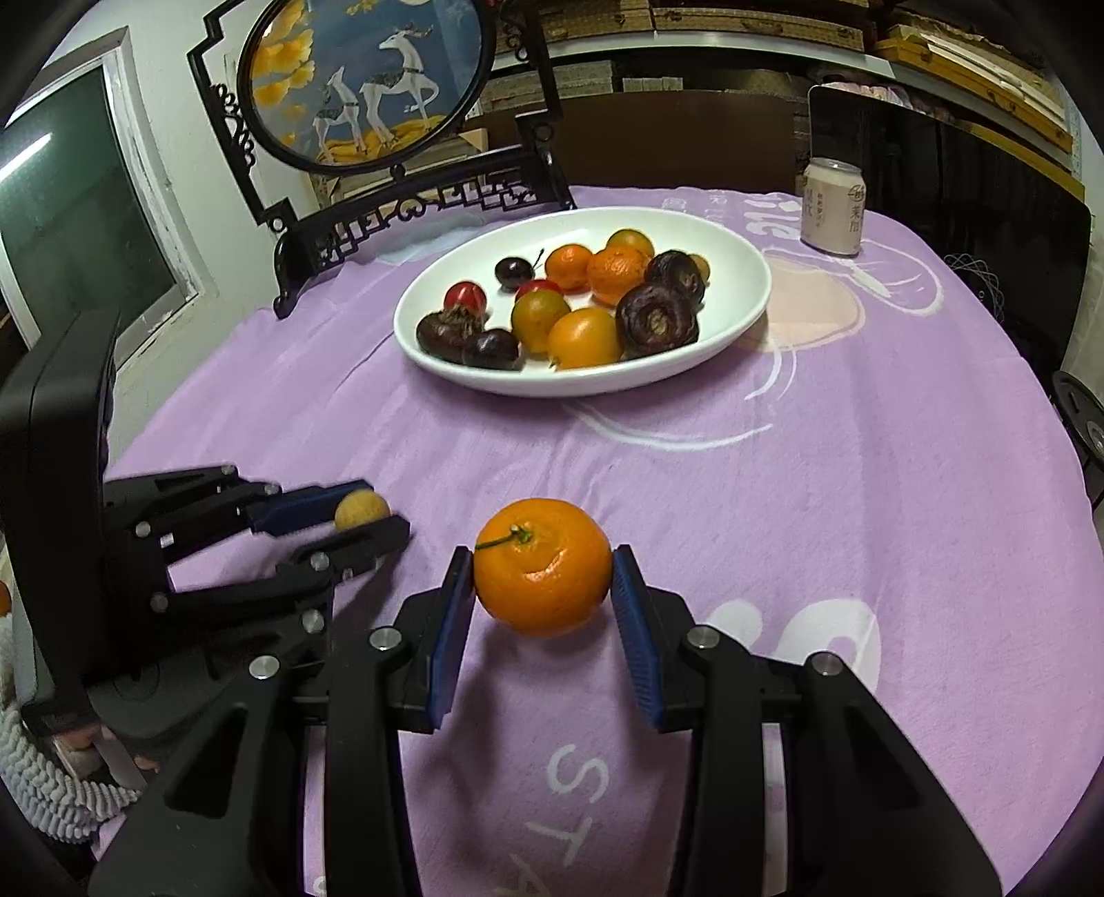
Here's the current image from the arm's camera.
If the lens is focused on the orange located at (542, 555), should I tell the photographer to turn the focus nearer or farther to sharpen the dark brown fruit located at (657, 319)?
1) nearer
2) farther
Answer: 2
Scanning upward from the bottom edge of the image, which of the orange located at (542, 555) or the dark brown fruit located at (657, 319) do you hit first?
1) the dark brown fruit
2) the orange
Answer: 2
